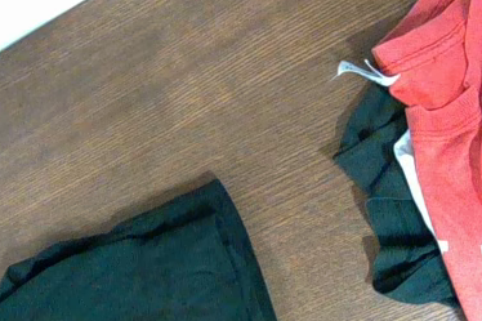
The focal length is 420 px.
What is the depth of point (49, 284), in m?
0.349
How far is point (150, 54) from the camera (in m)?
0.350
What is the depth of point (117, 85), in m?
0.353
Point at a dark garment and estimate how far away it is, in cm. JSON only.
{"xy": [409, 276], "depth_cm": 28.7}
